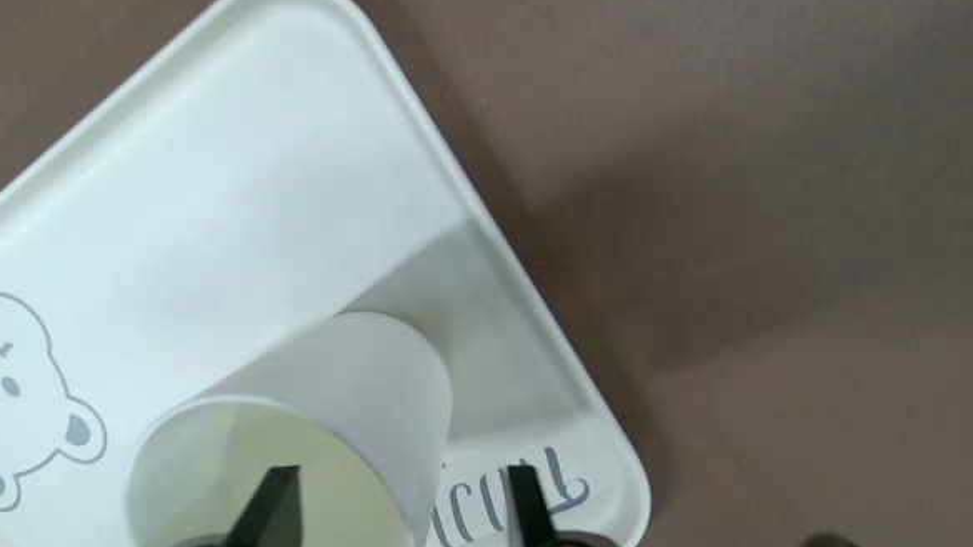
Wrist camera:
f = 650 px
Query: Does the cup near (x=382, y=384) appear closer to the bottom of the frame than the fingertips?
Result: no
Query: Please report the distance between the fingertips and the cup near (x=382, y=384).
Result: 29 mm
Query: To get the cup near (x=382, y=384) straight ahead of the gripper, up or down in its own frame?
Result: up
